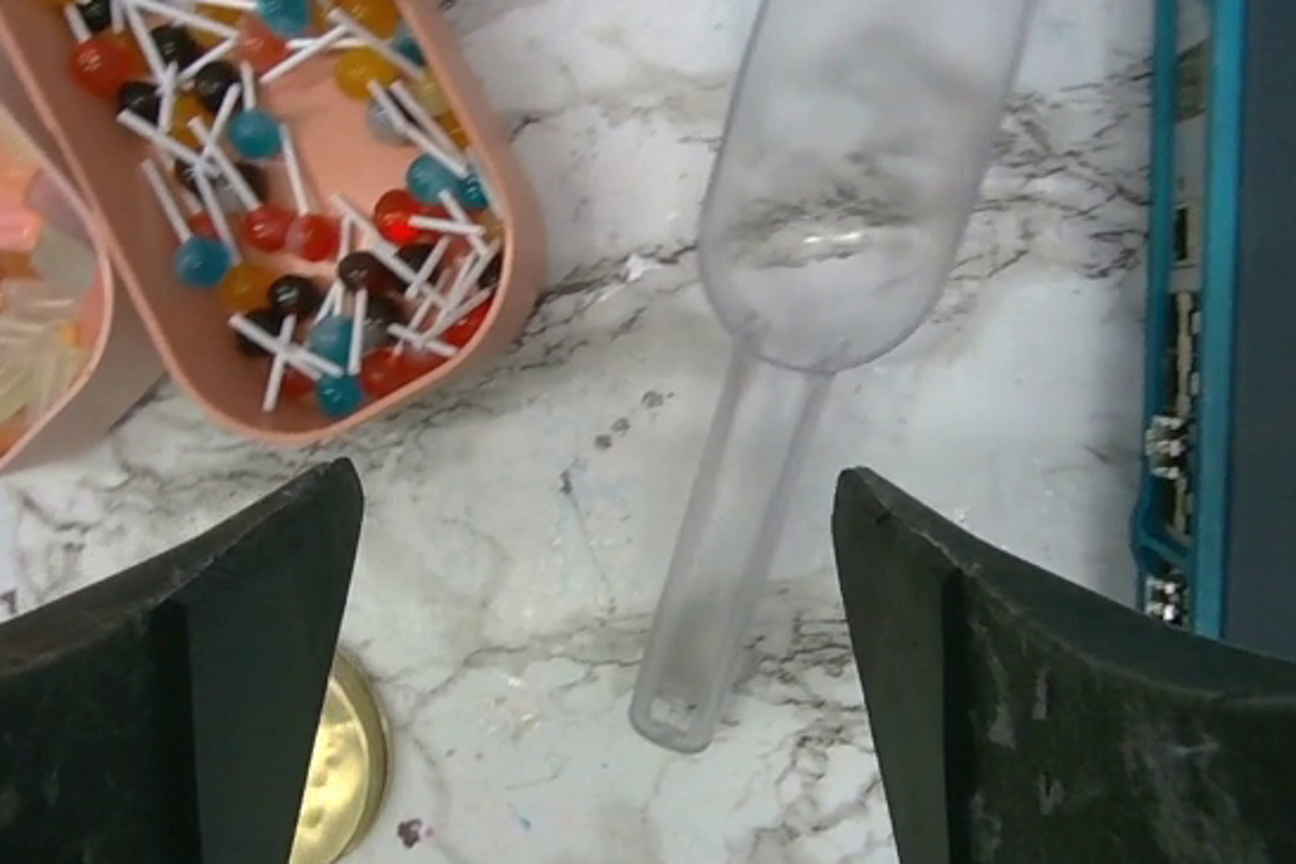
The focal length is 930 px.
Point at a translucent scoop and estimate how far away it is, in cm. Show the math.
Position in the image: (877, 72)
Edges: (700, 257), (918, 323)
Size in the image = sqrt((918 - 700)**2 + (323 - 257)**2) = 228 px
Physical size ~ 6.2 cm
Distance from the camera = focal length * physical size / size in the image = 930 * 6.2 / 228 = 25.3 cm
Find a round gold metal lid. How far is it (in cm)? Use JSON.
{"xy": [350, 756], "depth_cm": 27.6}
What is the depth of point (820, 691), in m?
0.26
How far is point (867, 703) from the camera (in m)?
0.13
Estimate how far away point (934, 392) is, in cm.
25.3
